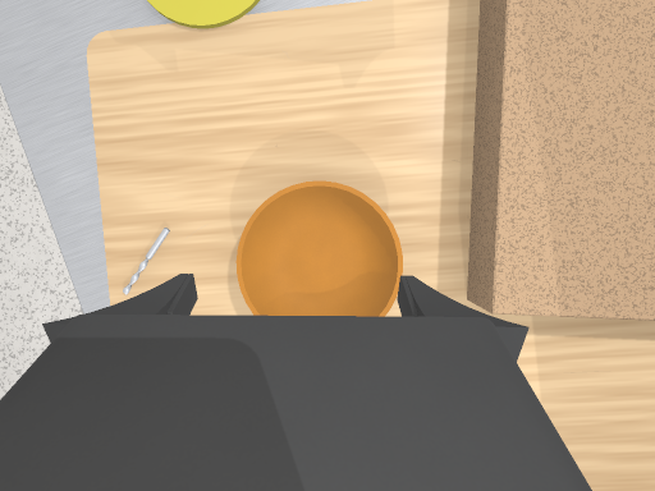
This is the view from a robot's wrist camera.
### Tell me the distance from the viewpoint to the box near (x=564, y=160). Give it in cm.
Around 19.5 centimeters

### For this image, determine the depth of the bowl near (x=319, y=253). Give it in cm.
Around 24.5 centimeters

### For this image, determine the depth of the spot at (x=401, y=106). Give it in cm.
Around 24.3 centimeters

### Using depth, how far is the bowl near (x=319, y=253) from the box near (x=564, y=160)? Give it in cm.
Around 14.7 centimeters

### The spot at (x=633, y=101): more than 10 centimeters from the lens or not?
Yes

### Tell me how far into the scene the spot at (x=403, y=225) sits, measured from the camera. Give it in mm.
Around 245 millimeters

